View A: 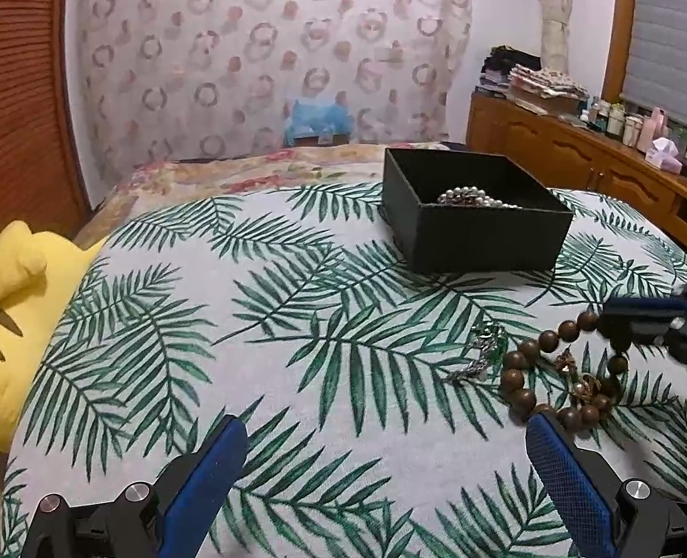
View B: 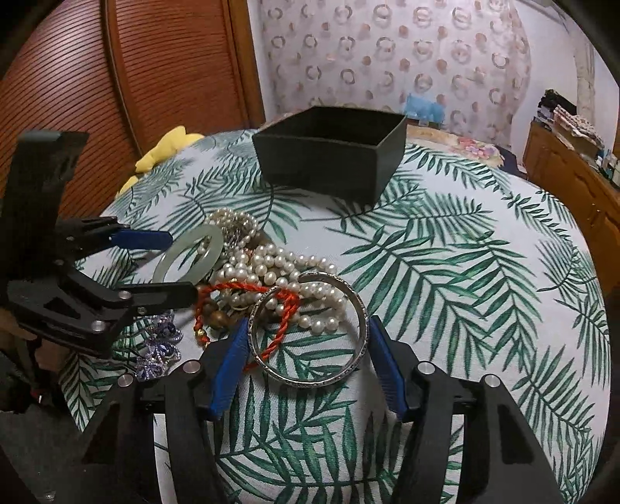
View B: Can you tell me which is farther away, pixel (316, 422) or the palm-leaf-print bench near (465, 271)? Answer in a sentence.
In terms of distance to the camera, between pixel (316, 422) and the palm-leaf-print bench near (465, 271) the larger belongs to the palm-leaf-print bench near (465, 271).

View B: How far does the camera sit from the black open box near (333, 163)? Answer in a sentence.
Seen from the camera, the black open box near (333, 163) lies at a depth of 18.9 centimeters.

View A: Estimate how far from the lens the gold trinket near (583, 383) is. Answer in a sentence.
The range from the camera to the gold trinket near (583, 383) is 16.5 centimeters.

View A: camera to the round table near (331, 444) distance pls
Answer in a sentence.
From the lens, the round table near (331, 444) is about 15.4 centimeters away.

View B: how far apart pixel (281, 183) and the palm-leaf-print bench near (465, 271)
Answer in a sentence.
The 3D distance between pixel (281, 183) and the palm-leaf-print bench near (465, 271) comes to 19.1 centimeters.

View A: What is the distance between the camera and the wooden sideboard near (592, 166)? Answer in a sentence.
Along the camera's viewing axis, the wooden sideboard near (592, 166) is 122.2 centimeters out.

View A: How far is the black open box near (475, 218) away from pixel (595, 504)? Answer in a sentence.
Going straight from the black open box near (475, 218) to pixel (595, 504) covers 20.0 centimeters.

